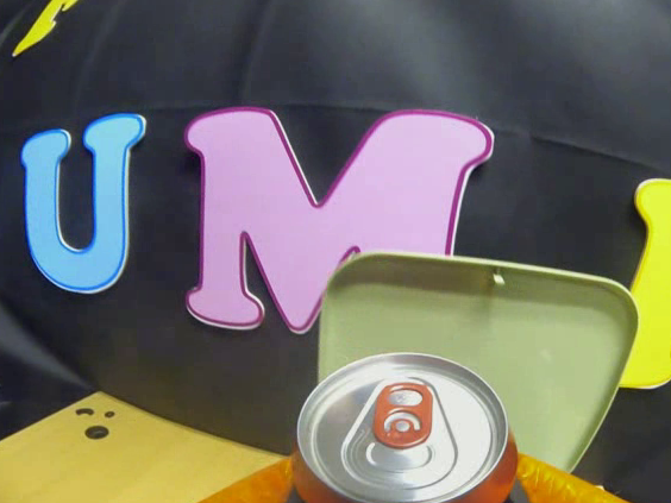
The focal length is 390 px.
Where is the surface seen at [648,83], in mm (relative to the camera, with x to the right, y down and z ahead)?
(331, -235, 277)

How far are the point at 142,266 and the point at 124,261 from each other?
3.6cm

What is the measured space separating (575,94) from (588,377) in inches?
12.83

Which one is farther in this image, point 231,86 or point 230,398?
point 230,398

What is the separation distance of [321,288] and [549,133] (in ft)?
1.03

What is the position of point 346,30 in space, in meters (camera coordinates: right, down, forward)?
(-0.001, -0.288, 0.367)

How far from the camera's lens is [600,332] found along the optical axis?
173 mm

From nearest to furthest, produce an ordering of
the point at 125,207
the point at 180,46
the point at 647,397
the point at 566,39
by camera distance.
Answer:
the point at 566,39, the point at 647,397, the point at 180,46, the point at 125,207

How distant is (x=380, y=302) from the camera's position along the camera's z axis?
208 mm

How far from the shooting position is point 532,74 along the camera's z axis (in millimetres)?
322

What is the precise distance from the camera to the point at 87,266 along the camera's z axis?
519 mm

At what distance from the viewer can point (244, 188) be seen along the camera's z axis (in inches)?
17.12

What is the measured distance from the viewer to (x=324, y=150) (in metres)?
0.40

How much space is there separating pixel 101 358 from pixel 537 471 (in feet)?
2.51

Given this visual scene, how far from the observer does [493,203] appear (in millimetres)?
363

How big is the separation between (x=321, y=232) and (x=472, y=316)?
0.25 meters

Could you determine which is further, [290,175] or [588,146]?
[290,175]

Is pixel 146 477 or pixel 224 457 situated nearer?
pixel 146 477

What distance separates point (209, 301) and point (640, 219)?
53.5cm

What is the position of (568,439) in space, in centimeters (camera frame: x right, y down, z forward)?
(14.8, 13.8, 18.5)

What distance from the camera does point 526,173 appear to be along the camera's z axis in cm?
34.5

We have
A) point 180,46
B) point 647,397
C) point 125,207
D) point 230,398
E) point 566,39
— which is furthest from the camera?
point 230,398

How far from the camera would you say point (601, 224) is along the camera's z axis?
329 millimetres
